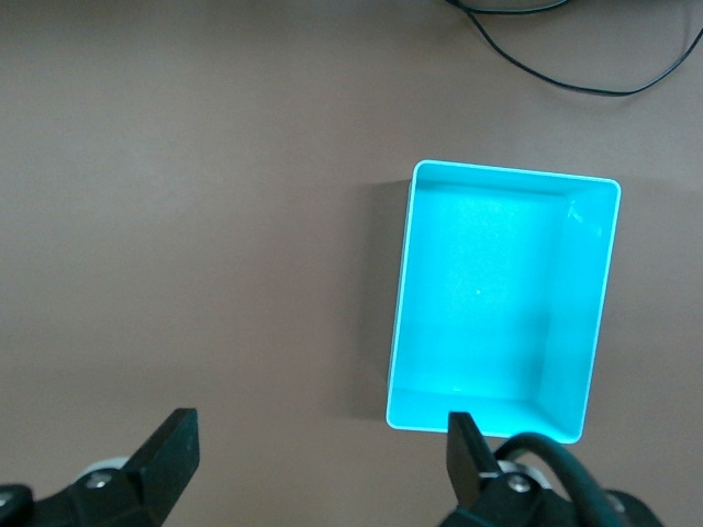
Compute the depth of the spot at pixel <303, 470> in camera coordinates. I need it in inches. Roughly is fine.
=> I'd estimate 24 in.
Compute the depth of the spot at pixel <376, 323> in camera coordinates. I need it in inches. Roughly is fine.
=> I'd estimate 24 in.
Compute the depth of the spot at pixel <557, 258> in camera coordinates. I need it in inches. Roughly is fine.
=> I'd estimate 23 in.
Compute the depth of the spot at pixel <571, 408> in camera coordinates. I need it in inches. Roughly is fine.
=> I'd estimate 21 in.
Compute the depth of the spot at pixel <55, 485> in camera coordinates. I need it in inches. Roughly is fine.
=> I'd estimate 25 in.
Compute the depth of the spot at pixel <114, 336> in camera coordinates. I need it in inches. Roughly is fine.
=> I'd estimate 24 in.
